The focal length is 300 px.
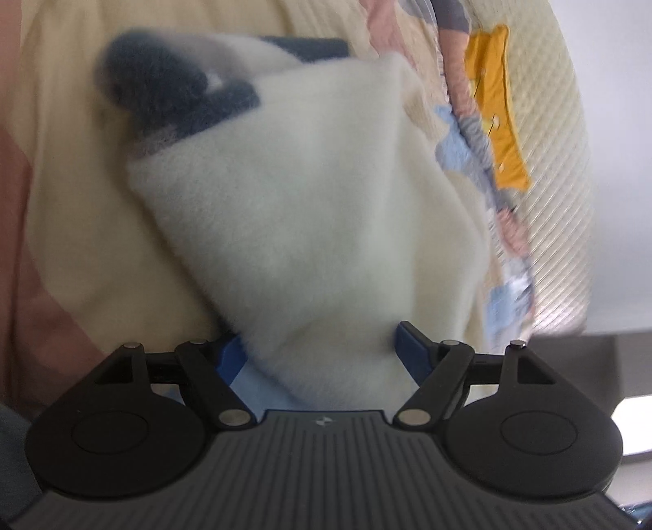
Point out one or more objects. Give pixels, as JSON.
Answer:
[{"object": "cream fleece garment", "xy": [310, 228]}]

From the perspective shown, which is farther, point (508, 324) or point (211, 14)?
point (508, 324)

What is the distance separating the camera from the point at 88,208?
3.75 inches

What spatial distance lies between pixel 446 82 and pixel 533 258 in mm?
1025

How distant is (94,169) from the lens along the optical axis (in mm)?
97

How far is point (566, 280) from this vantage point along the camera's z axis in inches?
47.89

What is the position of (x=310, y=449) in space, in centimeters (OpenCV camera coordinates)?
(-0.4, 3.8, 5.1)

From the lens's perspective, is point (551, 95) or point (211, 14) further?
point (551, 95)

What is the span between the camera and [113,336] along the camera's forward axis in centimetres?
10.2

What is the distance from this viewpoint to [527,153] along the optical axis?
1046mm

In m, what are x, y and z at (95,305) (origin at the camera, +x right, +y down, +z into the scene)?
(-0.094, 0.020, 0.097)

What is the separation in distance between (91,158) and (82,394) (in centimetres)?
9.4

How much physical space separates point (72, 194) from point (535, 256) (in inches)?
63.26

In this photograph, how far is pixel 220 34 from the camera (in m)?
0.15

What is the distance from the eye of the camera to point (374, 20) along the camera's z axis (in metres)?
0.35

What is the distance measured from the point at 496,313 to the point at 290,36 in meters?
0.97

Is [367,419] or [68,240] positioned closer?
[367,419]

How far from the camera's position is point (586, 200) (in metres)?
1.00
